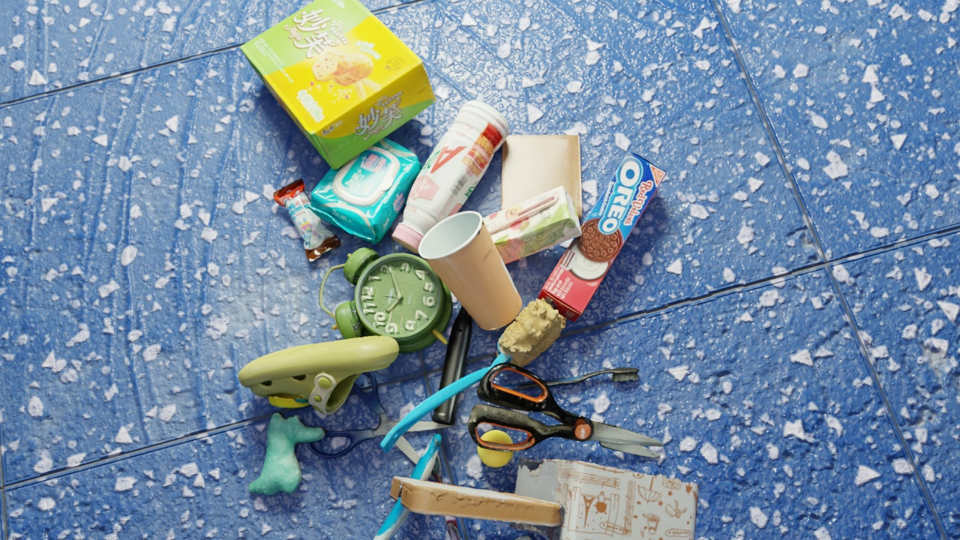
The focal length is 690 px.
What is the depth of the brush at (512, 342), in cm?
75.5
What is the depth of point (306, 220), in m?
0.839
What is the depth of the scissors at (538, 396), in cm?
74.5
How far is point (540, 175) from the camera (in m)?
0.853
